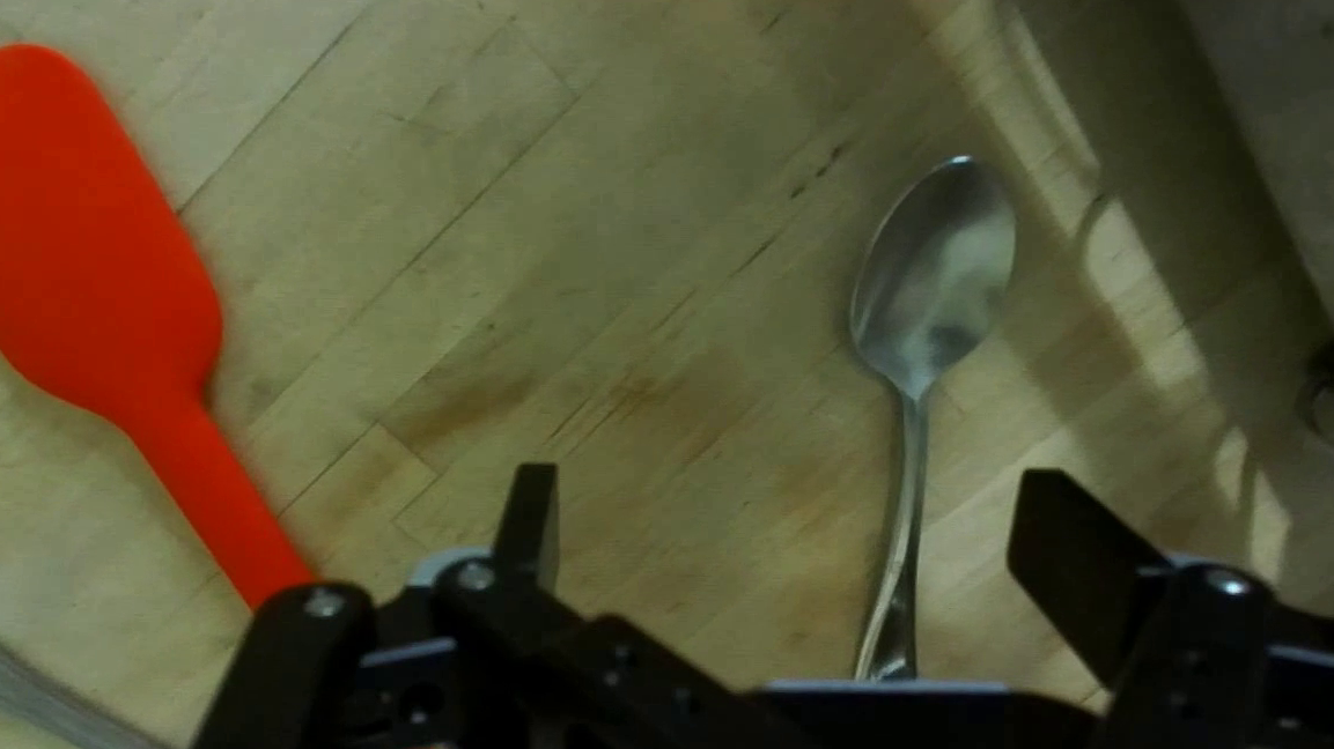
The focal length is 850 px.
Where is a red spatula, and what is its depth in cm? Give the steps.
Position in the image: (83, 239)
Endpoints: (30, 380), (198, 261)
Span in the image = √((198 − 30)² + (380 − 261)²) = 206 px
Actual span ≈ 5.3 cm
Depth = focal length × actual span / span in the image = 850 × 5.3 / 206 = 21.9 cm
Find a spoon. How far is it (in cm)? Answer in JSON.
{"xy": [922, 329], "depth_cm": 22.3}
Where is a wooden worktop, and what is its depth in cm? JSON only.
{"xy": [616, 215], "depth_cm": 21.6}
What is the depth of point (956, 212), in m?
0.205
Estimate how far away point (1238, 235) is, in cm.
23.3
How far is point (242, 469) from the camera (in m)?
0.230
